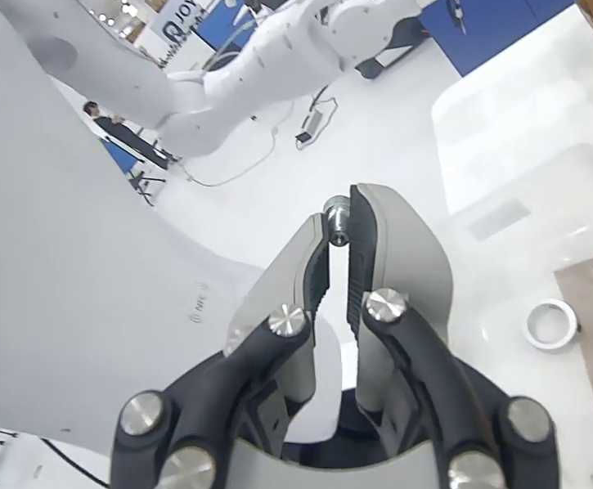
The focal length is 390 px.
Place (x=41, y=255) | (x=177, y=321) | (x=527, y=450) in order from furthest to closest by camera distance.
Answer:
(x=177, y=321) > (x=41, y=255) > (x=527, y=450)

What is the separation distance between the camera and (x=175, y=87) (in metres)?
0.545

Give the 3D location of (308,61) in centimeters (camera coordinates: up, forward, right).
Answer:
(23.1, 48.0, 2.0)

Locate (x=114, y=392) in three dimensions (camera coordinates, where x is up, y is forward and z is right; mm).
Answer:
(-118, 324, -142)

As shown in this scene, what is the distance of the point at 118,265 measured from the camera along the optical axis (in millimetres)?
321

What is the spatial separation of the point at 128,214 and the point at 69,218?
0.056 metres

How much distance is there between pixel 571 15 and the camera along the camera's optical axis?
52.5 centimetres

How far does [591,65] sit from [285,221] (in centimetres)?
211.8

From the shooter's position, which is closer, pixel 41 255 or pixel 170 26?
pixel 41 255

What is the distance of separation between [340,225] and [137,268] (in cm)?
25.6

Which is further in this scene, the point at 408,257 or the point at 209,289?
the point at 209,289

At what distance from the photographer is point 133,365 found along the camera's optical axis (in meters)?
0.330

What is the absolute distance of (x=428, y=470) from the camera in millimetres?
61

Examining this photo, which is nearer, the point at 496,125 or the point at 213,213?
the point at 496,125

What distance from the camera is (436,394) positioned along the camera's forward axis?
0.070 meters

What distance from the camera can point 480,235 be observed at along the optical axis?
0.401 meters

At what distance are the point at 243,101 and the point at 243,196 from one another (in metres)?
2.630

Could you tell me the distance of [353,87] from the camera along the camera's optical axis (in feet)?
9.518

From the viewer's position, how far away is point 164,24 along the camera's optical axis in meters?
4.820

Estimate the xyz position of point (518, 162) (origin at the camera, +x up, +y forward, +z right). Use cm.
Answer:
(10.3, 47.0, 28.6)

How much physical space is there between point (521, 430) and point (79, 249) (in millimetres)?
301

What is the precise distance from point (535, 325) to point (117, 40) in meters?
0.566

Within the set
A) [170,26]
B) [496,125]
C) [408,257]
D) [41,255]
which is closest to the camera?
[408,257]
